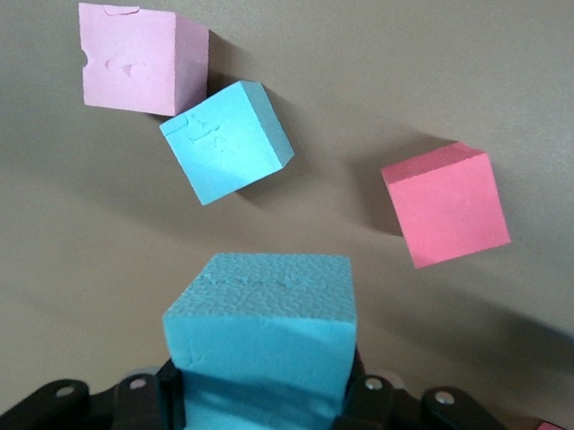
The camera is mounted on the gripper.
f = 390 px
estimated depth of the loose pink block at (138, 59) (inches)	9.3
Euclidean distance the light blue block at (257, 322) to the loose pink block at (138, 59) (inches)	7.7
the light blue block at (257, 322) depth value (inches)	4.5
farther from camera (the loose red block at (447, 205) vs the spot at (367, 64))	spot at (367, 64)
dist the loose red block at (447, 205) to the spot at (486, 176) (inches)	1.1
